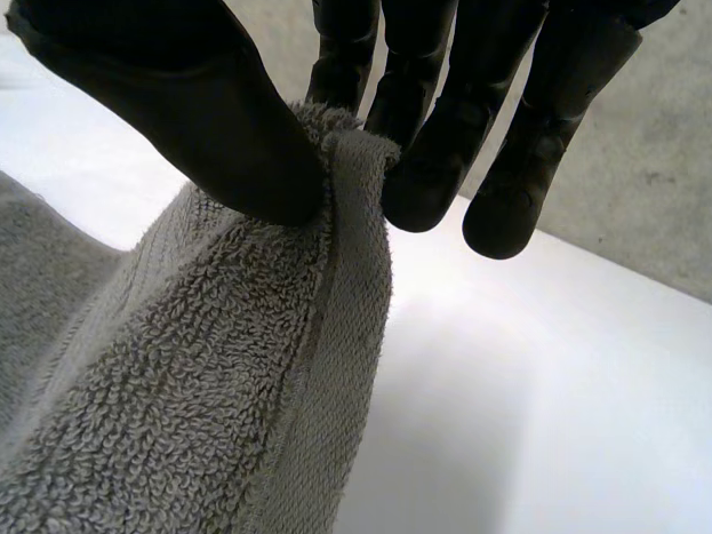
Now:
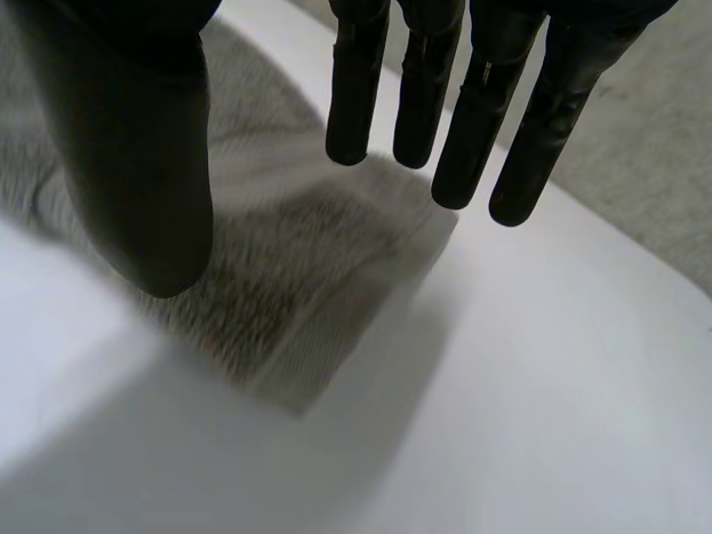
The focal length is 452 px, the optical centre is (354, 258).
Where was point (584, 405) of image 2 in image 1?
[705, 513]
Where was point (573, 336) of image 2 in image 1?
[676, 438]
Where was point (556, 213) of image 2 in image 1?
[631, 301]
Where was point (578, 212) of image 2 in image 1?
[655, 293]
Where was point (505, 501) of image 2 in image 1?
out of view
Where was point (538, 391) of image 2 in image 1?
[654, 503]
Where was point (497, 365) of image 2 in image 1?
[607, 481]
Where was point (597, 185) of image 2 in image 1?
[668, 262]
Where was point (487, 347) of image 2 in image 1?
[594, 463]
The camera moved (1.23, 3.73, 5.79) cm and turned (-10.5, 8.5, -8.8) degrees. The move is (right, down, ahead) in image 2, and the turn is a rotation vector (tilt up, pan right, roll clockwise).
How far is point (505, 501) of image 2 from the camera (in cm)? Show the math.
Match in image 1: out of view, so can't triangulate
Estimated depth ≈ 16.1 cm
